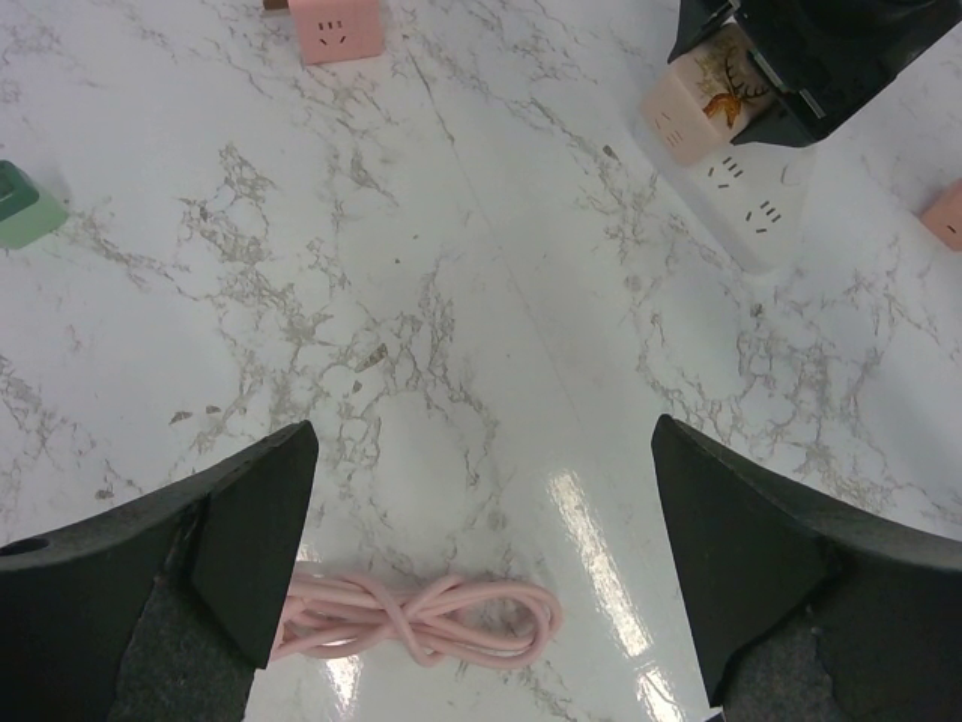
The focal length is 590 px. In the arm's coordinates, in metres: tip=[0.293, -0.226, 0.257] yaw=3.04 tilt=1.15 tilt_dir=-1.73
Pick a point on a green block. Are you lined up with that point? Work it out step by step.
Green block: at (23, 203)
Going straight down, the gripper lands at: (445, 492)
Error right in the image ~ -0.261 m
Error up in the image ~ 0.168 m
Image right, in the arm's axes = (cos(yaw), sin(yaw)) = (cos(3.04), sin(3.04)) = (-0.995, 0.101)
Image up, in the arm's axes = (-sin(yaw), cos(yaw)) = (-0.101, -0.995)
Move = error right * image right + error up * image up = -0.261 * (-0.995, 0.101) + 0.168 * (-0.101, -0.995) = (0.243, -0.194) m
Goal = tip + move = (0.293, -0.226) + (0.243, -0.194) = (0.536, -0.420) m
Distance to move = sqrt(0.243**2 + (-0.194)**2) = 0.311 m
Lined up (within 0.02 m)? 0.311 >= 0.02, so no
